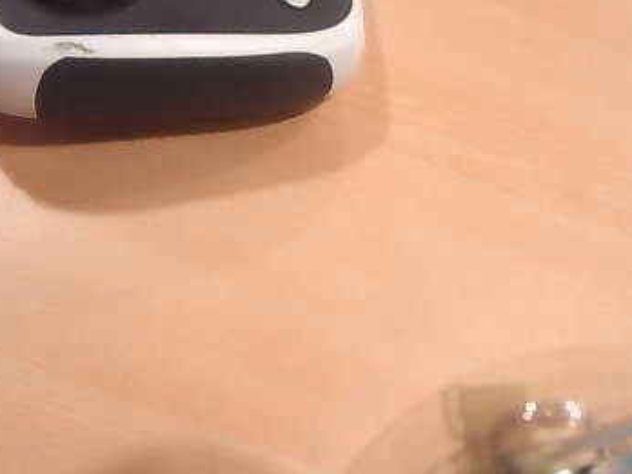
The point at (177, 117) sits 11.7 inches from the camera.
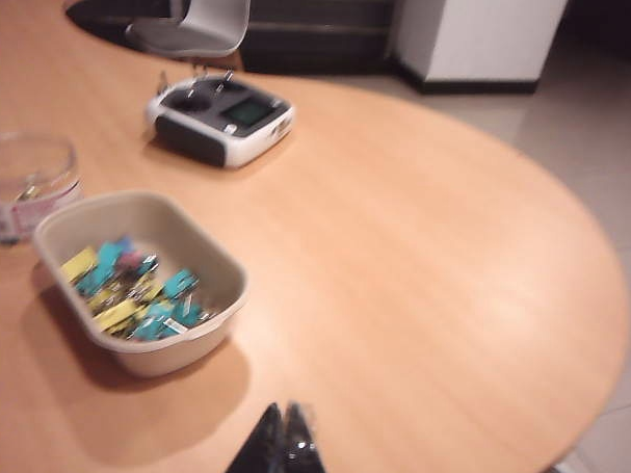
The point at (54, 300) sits 15.3 inches from the camera.
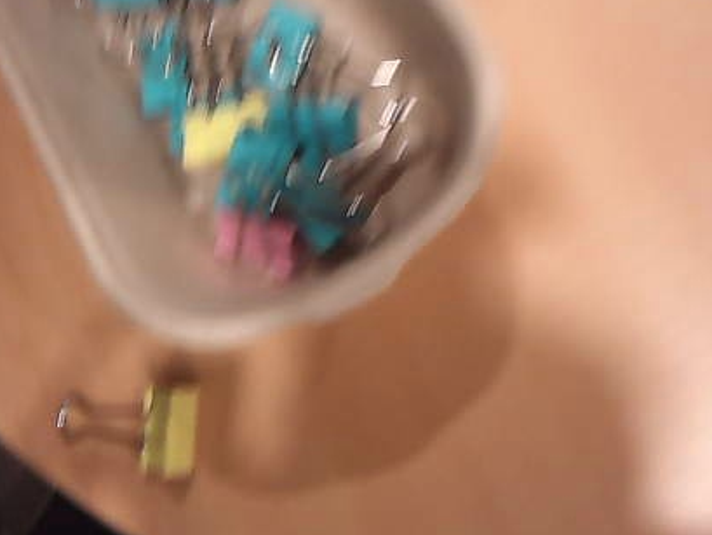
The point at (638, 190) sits 8.5 inches from the camera.
